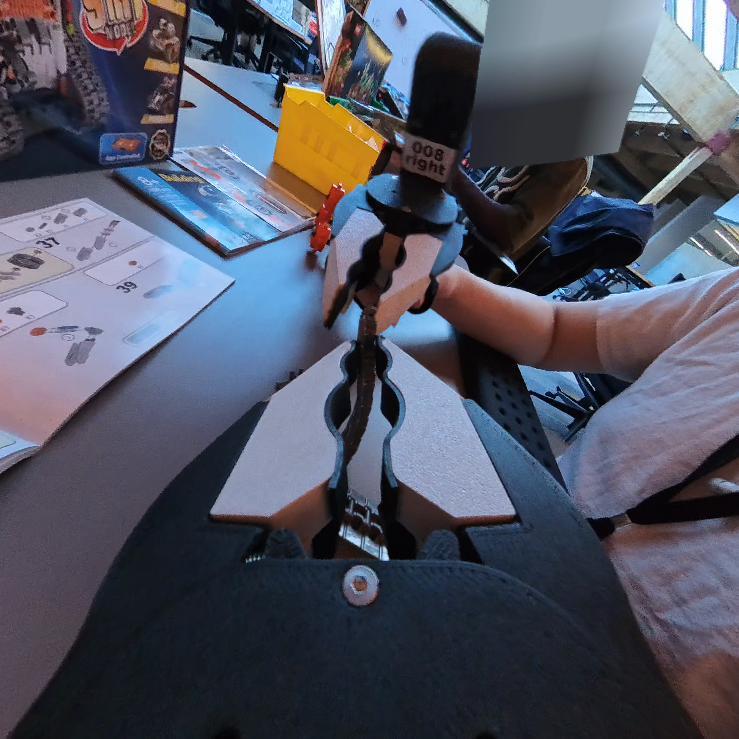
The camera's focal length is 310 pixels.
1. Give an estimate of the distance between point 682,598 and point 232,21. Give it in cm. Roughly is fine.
510 cm.
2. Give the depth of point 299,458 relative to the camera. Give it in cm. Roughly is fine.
8 cm.
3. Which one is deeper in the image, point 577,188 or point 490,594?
Point 577,188.
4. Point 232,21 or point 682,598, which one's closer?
Point 682,598.
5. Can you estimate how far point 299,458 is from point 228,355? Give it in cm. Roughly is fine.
17 cm.
